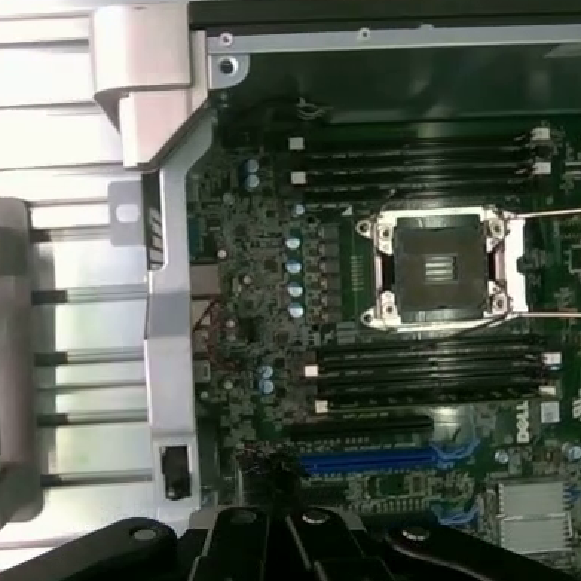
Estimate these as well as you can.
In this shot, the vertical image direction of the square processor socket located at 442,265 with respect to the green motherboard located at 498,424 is up.
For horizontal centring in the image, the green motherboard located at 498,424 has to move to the left.
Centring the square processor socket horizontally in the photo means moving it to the left.
